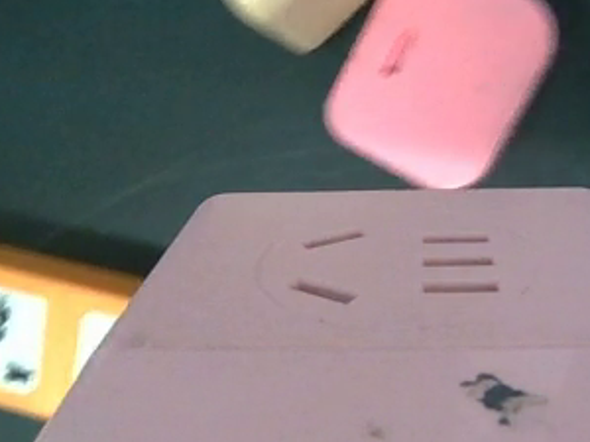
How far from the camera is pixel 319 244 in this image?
0.102 meters

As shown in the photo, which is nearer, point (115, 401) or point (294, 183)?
point (115, 401)

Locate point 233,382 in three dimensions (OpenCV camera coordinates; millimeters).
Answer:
(-6, 16, 75)

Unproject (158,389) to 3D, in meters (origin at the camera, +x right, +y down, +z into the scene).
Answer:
(-0.013, 0.016, 0.075)

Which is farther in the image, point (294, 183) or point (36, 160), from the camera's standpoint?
point (36, 160)

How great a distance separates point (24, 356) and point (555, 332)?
232mm

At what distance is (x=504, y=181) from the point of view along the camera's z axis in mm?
249

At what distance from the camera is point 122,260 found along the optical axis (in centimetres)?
29.5

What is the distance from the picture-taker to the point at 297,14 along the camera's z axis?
228 millimetres

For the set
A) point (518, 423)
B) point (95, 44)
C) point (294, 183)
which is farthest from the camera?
point (95, 44)

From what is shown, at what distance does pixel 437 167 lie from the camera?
23.9cm

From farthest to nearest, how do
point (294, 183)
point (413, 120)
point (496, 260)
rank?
1. point (294, 183)
2. point (413, 120)
3. point (496, 260)

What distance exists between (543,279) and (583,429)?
0.091 ft

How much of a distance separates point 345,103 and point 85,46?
10.7cm

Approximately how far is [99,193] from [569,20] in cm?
17.6

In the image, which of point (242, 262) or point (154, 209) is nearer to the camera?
point (242, 262)

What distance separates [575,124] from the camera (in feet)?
0.790

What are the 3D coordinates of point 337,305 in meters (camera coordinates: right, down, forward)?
(0.005, 0.010, 0.087)

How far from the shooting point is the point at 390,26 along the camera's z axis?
243mm

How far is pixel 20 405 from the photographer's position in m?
0.275

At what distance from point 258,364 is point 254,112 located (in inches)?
8.08

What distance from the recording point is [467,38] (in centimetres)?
23.5
